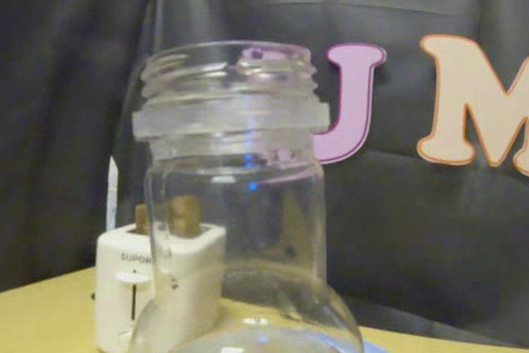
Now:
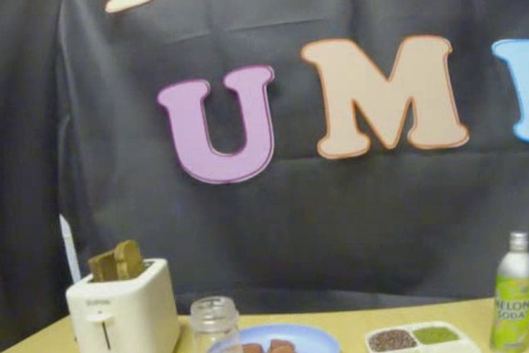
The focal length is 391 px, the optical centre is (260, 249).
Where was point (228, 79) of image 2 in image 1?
[333, 52]
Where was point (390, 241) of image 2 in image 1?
[465, 264]
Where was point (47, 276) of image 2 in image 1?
[77, 219]
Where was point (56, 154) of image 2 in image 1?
[124, 94]
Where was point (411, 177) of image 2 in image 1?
[505, 203]
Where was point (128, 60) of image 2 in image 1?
[225, 12]
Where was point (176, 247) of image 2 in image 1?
[233, 220]
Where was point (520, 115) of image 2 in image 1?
out of view
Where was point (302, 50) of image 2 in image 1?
[422, 39]
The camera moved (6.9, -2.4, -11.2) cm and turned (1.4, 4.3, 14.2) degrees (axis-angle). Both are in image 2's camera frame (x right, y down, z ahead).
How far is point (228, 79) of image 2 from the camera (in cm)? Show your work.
Same point in image 1: (333, 52)
Lens distortion: too large to triangulate
Depth by eye ~ 93.3 cm
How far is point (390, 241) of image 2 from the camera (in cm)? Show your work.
Same point in image 1: (465, 264)
Lens distortion: too large to triangulate
Depth by eye ~ 89.4 cm
